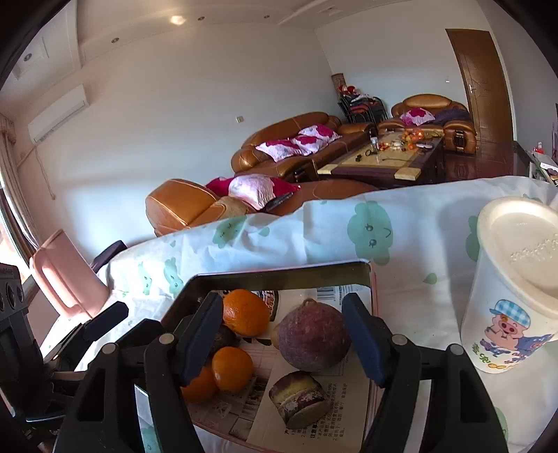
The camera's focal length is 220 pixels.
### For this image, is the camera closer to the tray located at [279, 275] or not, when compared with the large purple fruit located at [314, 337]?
No

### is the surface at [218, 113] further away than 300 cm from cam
No

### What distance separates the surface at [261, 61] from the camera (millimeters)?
About 2439 mm from the camera.

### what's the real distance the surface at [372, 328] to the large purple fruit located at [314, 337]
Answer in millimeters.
Estimated: 52 mm.

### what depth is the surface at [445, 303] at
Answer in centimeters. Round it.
That's 14 cm.

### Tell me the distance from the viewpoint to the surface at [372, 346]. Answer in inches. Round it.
The depth is 3 in.

